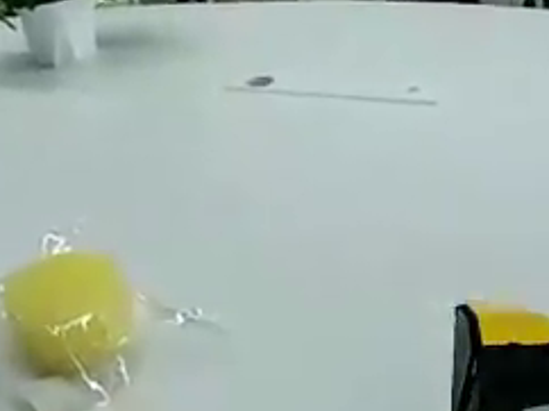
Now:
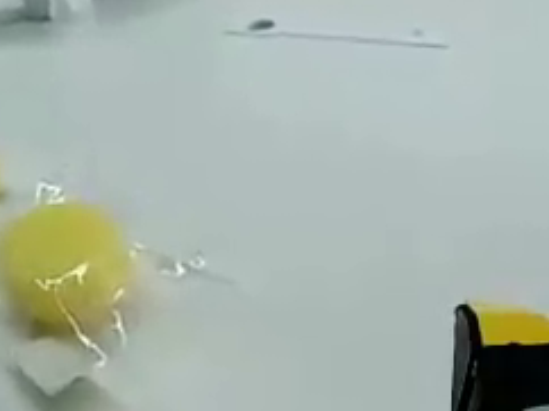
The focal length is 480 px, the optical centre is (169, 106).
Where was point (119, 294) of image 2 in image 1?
[122, 340]
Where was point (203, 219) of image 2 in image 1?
[202, 270]
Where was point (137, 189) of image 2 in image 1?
[139, 240]
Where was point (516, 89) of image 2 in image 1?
[506, 144]
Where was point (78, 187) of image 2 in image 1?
[82, 238]
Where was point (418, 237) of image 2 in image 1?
[406, 289]
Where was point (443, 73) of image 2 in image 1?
[436, 130]
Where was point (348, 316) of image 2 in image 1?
[338, 363]
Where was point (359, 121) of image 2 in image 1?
[353, 178]
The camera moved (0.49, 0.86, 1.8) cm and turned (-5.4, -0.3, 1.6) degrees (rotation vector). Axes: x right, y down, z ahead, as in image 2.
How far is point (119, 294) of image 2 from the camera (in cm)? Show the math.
In image 1: (122, 340)
Lens distortion: too large to triangulate
Estimated depth ≈ 24.8 cm
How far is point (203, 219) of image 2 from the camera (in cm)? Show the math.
In image 1: (202, 270)
Lens distortion: too large to triangulate
Estimated depth ≈ 31.9 cm
